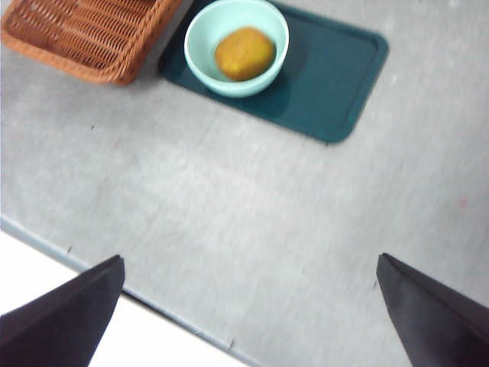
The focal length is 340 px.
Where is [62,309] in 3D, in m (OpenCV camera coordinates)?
(-0.048, 0.033, 0.089)

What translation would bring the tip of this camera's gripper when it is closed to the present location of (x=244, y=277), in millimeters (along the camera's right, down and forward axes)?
(-7, 74, 255)

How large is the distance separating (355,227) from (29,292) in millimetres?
381

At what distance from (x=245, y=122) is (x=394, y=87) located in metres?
0.185

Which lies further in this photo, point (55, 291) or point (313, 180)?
point (313, 180)

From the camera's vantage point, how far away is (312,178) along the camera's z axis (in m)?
0.400

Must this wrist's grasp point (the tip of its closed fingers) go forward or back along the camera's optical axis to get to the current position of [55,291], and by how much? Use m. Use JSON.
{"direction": "back", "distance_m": 0.028}

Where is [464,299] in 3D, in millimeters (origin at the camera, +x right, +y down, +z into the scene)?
(55, 30, 89)

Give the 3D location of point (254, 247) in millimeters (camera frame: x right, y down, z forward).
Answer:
(5, 74, 386)

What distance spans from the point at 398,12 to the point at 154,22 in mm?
308

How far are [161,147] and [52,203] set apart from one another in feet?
0.492

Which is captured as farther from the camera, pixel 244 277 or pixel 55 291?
pixel 244 277

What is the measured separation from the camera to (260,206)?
1.305 ft

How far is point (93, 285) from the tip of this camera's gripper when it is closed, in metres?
0.052

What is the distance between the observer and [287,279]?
37.3 cm

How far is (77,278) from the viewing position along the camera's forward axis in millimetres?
103

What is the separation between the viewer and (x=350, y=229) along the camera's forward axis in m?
0.380

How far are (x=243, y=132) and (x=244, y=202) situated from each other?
9.0 cm

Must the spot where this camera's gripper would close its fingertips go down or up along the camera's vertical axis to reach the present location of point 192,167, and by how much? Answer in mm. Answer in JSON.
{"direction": "up", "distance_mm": 49}

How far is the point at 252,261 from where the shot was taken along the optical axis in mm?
382

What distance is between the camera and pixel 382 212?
14.99 inches

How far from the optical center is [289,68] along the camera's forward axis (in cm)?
43.9

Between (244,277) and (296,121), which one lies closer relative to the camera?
(244,277)

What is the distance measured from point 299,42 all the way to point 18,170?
0.396m

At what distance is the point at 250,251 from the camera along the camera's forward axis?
38.5 cm

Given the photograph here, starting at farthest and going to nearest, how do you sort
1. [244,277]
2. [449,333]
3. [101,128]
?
1. [101,128]
2. [244,277]
3. [449,333]

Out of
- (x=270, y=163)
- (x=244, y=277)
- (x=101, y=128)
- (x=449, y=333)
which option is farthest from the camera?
(x=101, y=128)
